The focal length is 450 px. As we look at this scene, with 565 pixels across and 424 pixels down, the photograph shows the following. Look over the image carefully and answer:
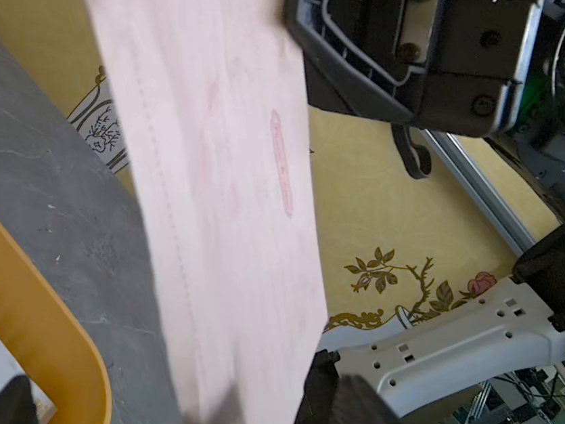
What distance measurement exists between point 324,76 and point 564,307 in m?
0.39

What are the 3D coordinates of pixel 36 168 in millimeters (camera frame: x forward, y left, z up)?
(484, 289, 46)

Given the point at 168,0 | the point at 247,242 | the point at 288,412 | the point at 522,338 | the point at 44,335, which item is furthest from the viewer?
the point at 522,338

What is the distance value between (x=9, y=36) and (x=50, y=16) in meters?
0.08

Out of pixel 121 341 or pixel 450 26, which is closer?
pixel 450 26

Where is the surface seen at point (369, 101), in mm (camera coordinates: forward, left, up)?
(174, -30, 39)

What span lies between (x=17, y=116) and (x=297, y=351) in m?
0.51

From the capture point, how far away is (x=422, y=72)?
0.17 meters

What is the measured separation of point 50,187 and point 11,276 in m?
0.21

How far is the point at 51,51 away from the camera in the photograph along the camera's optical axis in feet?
2.10

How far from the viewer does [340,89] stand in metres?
0.17

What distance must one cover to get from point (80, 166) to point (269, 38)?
52.0cm

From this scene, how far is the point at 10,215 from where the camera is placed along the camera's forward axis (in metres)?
0.41

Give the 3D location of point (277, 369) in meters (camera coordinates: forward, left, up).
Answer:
(0.145, 0.003, -0.043)

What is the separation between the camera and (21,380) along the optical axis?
8.3 cm

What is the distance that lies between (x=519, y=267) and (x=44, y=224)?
474 millimetres

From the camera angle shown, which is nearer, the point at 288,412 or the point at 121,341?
the point at 288,412

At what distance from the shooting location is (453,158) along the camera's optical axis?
0.73m

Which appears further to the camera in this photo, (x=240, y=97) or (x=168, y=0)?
(x=240, y=97)

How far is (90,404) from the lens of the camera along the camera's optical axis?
0.32 m

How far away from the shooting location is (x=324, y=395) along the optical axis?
0.47 m

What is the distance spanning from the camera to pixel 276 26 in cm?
13.2

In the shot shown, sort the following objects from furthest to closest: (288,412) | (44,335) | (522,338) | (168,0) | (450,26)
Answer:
1. (522,338)
2. (44,335)
3. (450,26)
4. (288,412)
5. (168,0)
